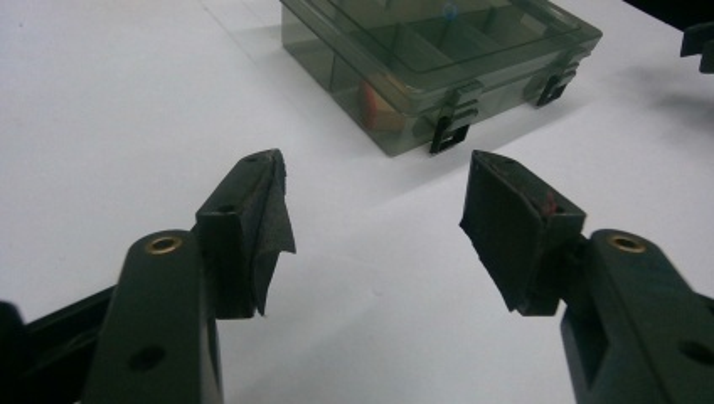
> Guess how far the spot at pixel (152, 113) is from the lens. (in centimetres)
About 19.6 centimeters.
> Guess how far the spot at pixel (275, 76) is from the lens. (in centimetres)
About 23.8 centimeters.
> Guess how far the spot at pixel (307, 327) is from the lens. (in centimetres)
About 14.3 centimeters.
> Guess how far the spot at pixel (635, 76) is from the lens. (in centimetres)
About 35.8 centimeters.
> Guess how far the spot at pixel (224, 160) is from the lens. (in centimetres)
About 18.6 centimeters.
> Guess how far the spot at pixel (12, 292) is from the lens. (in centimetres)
About 12.9 centimeters.
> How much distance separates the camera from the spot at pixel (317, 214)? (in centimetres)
About 17.7 centimeters.
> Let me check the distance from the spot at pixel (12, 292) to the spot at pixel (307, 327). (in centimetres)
About 10.5 centimeters.
